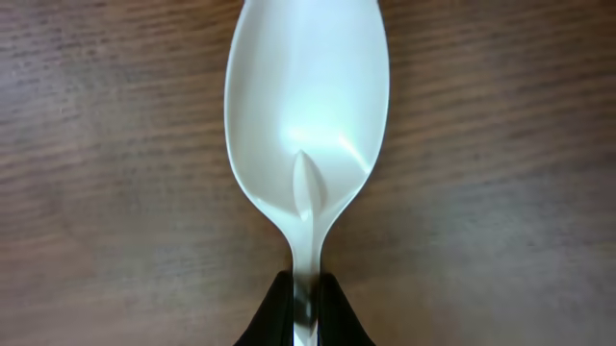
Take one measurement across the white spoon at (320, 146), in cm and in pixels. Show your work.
Actual size ≈ 4.1 cm
Opposite edges: (227, 146), (380, 146)
Size in the image = 380 − 227 = 153 px
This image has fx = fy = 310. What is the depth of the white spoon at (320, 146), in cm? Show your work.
Distance from the camera = focal length × actual size / size in the image = 310 × 4.1 / 153 = 8.3 cm
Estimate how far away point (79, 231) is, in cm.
9.2
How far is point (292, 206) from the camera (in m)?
0.09
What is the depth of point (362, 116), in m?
0.08
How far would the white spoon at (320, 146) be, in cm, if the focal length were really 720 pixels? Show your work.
Distance from the camera = focal length × actual size / size in the image = 720 × 4.1 / 153 = 19.3 cm
